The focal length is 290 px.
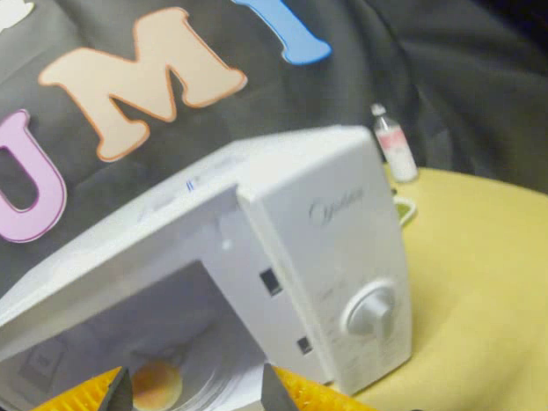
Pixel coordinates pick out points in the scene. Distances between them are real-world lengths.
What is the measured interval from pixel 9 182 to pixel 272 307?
1.981ft

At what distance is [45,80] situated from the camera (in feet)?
1.343

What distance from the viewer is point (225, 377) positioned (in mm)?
240

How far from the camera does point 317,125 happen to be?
0.677m

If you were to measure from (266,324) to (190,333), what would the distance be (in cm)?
19.2

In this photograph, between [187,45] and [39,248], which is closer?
[39,248]

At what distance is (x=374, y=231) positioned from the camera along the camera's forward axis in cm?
16.5

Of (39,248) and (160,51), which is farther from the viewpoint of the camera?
(160,51)

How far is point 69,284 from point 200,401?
0.195 metres

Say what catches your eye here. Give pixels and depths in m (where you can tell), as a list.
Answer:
- clear bottle (393,143)
- white microwave (265,256): 0.178 m
- wooden table (493,298)

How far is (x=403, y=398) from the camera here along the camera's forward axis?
0.639ft

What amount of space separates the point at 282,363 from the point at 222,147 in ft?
1.631

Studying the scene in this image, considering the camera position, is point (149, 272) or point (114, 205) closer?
point (149, 272)

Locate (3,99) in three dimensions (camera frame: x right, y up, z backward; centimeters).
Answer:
(-55.6, 32.3, -36.7)

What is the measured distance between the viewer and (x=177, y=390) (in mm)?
226

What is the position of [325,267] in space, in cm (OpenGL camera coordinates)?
(3.1, -3.9, -15.9)

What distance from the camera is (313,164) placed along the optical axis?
0.148m

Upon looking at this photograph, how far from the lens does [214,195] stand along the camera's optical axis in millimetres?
162
